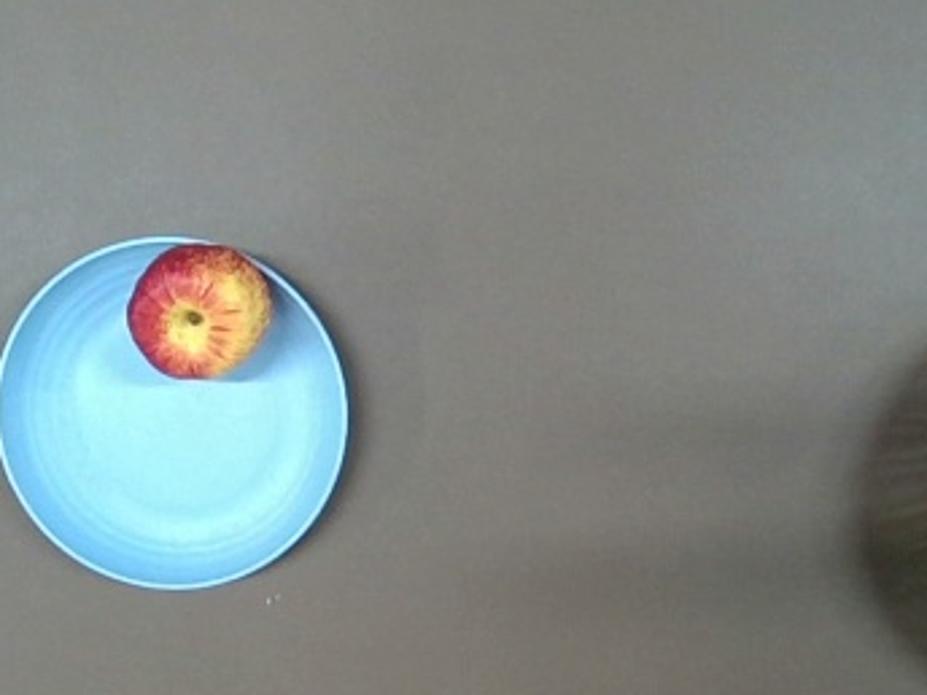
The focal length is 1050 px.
Prompt: What's the actual width across the apple at (200, 305)?
Response: 7.3 centimeters.

Prompt: From where this photo was taken, how far away is the light blue plate at (165, 480)?
Response: 60.7 centimeters.

Prompt: Can you tell how far the apple at (200, 305) is from the camera?
Response: 53.0 centimeters.

